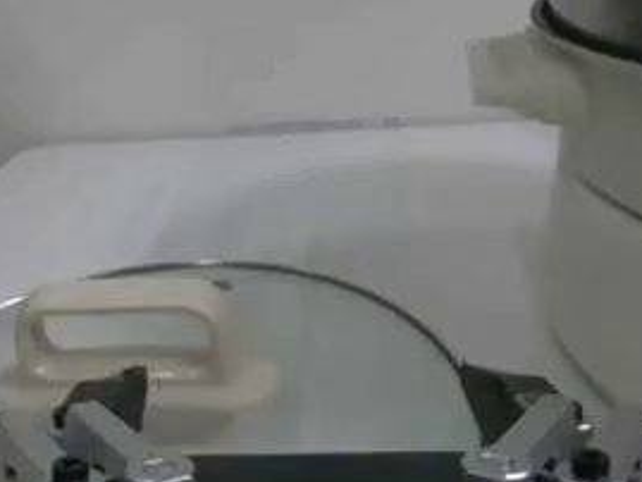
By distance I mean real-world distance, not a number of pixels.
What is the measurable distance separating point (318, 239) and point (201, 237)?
77mm

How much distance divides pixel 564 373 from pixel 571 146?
10.3 cm

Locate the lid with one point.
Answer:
(127,335)

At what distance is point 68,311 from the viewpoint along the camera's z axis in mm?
309

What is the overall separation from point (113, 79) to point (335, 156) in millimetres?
217

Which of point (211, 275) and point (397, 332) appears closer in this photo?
point (397, 332)

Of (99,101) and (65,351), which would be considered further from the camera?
(99,101)

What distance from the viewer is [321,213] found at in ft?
1.751

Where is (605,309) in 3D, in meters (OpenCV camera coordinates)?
(0.109, 0.026, 0.316)

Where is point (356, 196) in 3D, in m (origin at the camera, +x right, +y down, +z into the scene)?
(0.024, -0.031, 0.555)

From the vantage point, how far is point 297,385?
358 mm

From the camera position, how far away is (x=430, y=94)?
68.3 centimetres

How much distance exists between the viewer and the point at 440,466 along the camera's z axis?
173 mm

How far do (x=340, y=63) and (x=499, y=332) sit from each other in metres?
0.351

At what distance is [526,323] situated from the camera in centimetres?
39.7

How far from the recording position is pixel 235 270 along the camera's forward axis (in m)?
0.455

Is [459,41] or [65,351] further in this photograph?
[459,41]

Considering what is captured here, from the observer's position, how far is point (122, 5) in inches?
25.90
